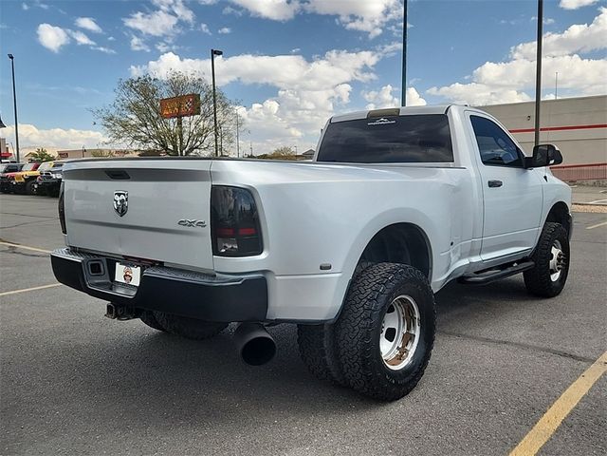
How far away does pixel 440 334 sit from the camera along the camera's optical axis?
4469 millimetres

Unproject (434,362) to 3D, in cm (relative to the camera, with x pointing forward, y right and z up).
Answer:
(382, 97, -99)

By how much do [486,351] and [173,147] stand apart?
2597 centimetres

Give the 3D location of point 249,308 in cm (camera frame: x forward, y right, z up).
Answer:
(265, -27, -41)

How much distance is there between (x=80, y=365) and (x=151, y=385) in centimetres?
76

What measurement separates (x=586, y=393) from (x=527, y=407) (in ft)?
1.54

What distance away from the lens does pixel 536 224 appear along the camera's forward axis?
528 cm

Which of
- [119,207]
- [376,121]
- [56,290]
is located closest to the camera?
[119,207]

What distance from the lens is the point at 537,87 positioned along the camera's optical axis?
16.1 m

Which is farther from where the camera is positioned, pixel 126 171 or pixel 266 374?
pixel 266 374

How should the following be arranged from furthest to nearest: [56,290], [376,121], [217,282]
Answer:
1. [56,290]
2. [376,121]
3. [217,282]

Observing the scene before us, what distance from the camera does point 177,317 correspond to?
3926mm

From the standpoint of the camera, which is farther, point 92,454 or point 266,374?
point 266,374

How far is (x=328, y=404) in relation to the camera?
3.18 meters

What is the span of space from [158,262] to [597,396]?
2.79m

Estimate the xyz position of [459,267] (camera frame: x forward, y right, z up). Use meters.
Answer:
(4.15, 1.25, -0.31)

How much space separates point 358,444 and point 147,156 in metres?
2.11

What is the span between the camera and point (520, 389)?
3.34 metres

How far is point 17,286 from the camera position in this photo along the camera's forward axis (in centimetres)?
654

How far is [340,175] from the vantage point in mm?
2971

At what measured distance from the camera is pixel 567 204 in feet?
19.7

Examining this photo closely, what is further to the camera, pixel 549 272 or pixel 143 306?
pixel 549 272

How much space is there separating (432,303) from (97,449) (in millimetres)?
2162
